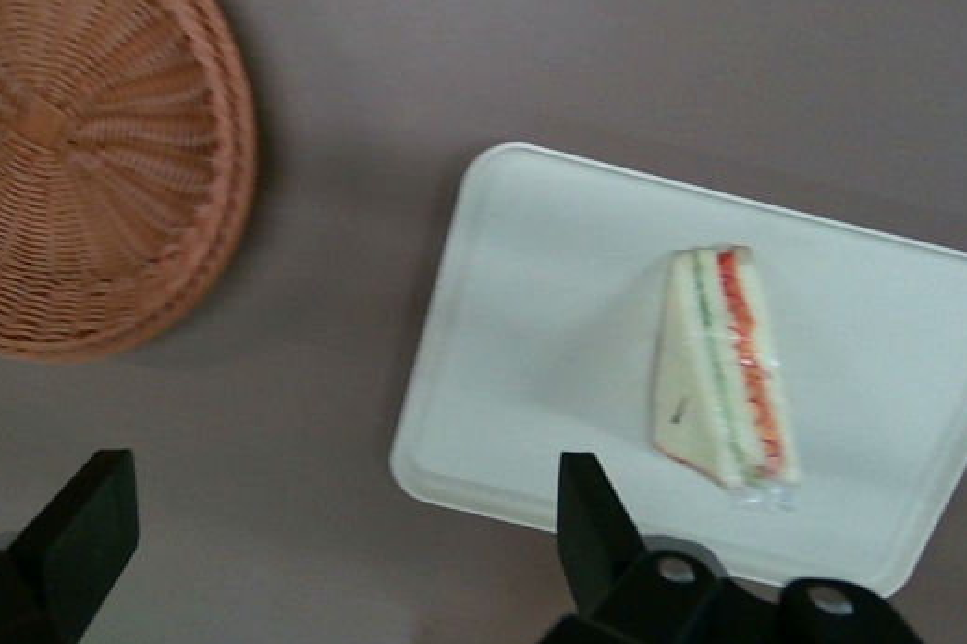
Query: Placing a thin print of this photo face down on a lightbox and looking down through the paper, which side would the sandwich appear on: right or left?
(A) left (B) right
Result: A
Query: Pulling the sandwich to centre it in the picture: is the leading edge its left or right side?
(A) left (B) right
Result: A
